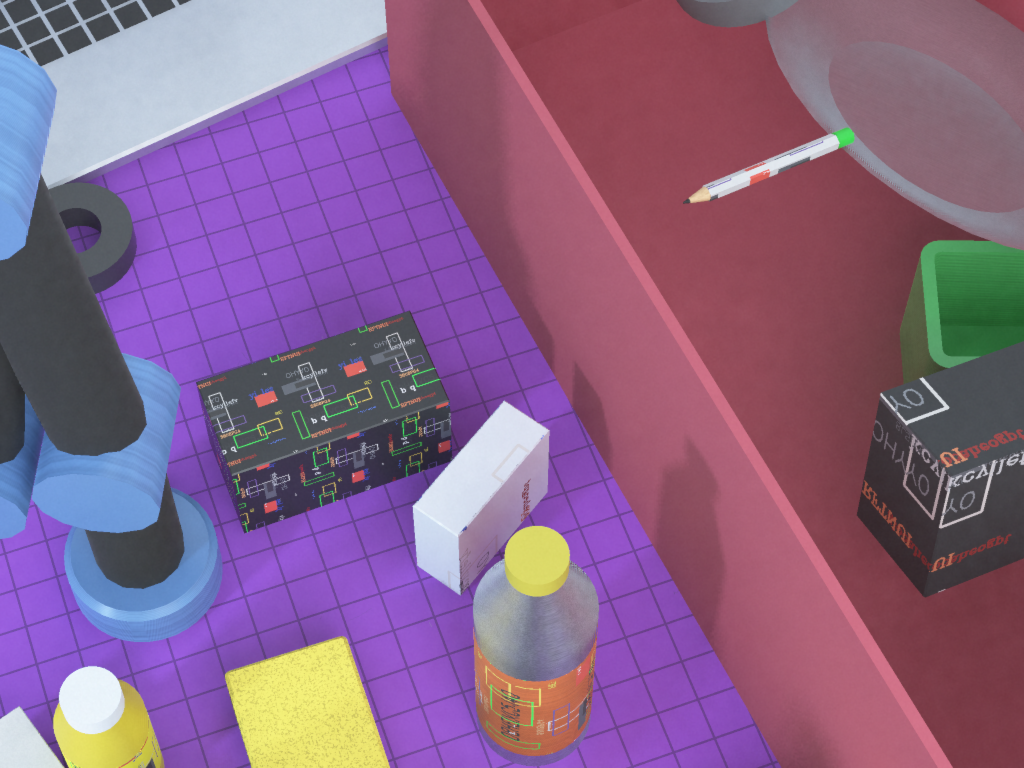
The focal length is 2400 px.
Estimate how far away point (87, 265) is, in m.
1.388
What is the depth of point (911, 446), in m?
1.176
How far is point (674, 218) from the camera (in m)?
1.423
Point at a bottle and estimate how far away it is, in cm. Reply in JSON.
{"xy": [104, 723], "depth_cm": 116.2}
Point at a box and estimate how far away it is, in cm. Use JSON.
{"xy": [481, 497], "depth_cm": 125.2}
